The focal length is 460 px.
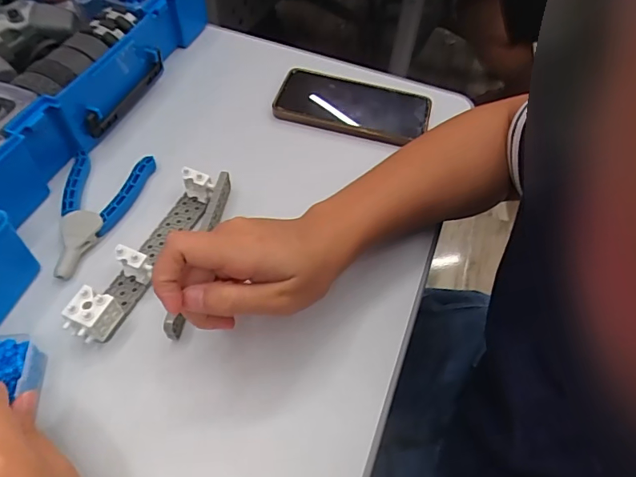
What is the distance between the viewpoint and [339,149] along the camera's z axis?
0.469m

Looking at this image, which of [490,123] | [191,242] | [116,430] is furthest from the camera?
[490,123]

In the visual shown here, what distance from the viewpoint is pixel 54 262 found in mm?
368

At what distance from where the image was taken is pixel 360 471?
11.38 inches

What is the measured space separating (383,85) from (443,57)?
111.7 cm

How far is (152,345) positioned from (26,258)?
11.7 cm

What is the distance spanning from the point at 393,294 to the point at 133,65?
335 millimetres

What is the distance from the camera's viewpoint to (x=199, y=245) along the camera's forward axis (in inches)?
9.74

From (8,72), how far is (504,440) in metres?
0.488

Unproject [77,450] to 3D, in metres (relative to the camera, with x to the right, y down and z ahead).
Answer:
(-0.150, 0.133, 0.284)

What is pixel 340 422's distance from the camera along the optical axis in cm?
30.9

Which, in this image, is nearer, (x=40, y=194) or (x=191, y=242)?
(x=191, y=242)

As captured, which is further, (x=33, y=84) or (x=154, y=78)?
(x=154, y=78)

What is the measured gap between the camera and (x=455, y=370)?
0.448m

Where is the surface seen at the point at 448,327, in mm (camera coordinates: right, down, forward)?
(136, 94, 478)

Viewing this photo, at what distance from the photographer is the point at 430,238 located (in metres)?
0.382

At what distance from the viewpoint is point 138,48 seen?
17.68 inches

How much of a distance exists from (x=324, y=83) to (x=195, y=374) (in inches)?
12.50

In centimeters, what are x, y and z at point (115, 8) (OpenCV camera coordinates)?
(-20.1, -22.9, 45.4)

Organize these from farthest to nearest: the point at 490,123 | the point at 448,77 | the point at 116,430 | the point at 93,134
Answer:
the point at 448,77, the point at 93,134, the point at 490,123, the point at 116,430

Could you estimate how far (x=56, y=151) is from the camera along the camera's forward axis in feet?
1.324

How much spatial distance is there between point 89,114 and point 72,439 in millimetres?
268

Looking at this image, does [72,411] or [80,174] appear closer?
[72,411]
